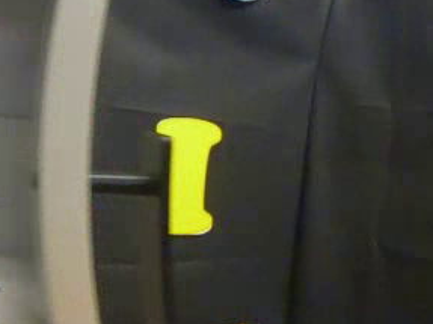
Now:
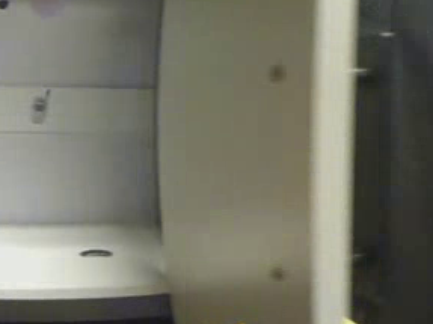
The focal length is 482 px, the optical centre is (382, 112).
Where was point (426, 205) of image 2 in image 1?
[342, 249]
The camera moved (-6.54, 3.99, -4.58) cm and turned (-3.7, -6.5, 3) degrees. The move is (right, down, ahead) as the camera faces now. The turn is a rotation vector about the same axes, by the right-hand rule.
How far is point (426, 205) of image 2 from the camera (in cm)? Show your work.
Same point in image 1: (342, 249)
Lens distortion: too large to triangulate
Estimated depth: about 128.6 cm
